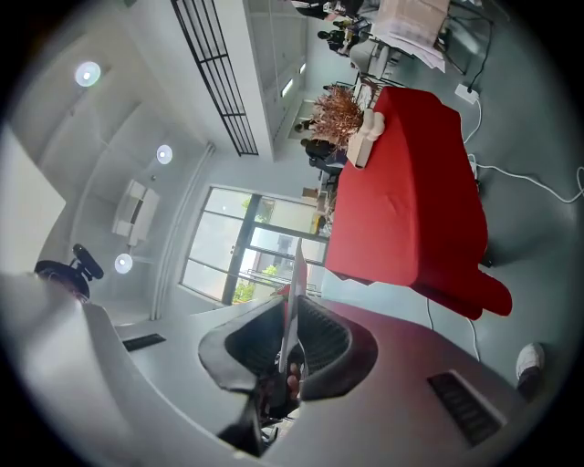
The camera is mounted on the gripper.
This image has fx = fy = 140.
What's the distance from my viewpoint to pixel (353, 191) in m? Format: JSON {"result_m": 0.64}
Is it more than 6 m from the camera to pixel (202, 231)? Format: JSON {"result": false}
Pixel (317, 226) and pixel (213, 291): distance in m? Format: JSON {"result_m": 3.83}
Report the depth value at pixel (317, 226). Use m. Format: JSON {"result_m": 4.02}
Which is closer to the camera if you compare pixel (213, 291) and pixel (286, 120)? Format: JSON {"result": "pixel (213, 291)"}
